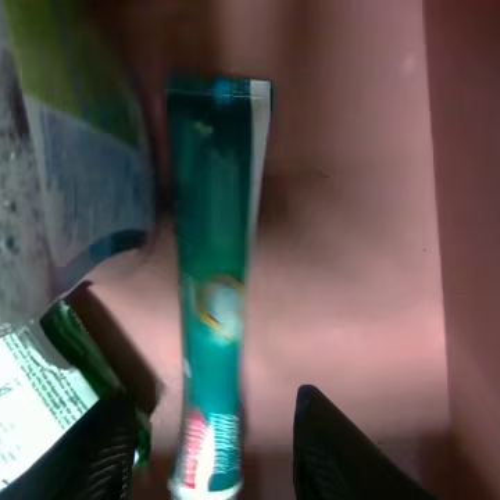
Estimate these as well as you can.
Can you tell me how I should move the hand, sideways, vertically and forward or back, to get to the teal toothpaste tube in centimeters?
right: 0.6 centimeters / up: 5.2 centimeters / forward: 6.7 centimeters

